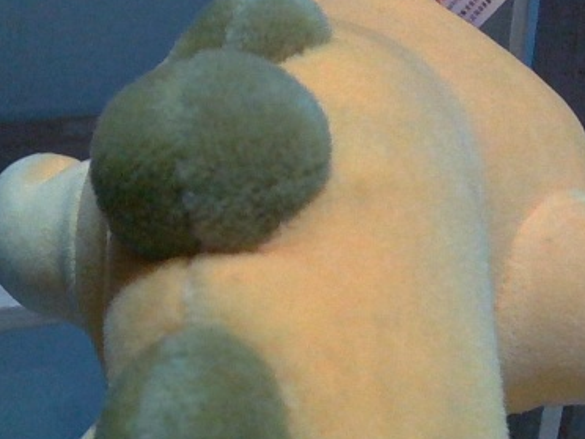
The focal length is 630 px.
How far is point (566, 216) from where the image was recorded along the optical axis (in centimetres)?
12.9

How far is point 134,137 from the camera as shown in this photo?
0.060m

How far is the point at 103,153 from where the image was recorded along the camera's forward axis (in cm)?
6.3

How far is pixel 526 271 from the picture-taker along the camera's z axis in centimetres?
12.2

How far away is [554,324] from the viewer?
12.2cm

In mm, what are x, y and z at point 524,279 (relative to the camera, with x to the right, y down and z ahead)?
(44, 11, 122)

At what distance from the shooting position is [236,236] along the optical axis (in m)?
0.062

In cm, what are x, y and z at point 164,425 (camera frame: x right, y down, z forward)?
(-1.1, 1.7, 5.0)

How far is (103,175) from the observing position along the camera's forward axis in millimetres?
62

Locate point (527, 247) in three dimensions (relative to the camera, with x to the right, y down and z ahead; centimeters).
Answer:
(4.5, 0.6, 12.3)

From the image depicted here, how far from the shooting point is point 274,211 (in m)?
0.063

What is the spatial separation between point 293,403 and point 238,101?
2.9cm

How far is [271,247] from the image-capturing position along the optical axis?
0.065 meters
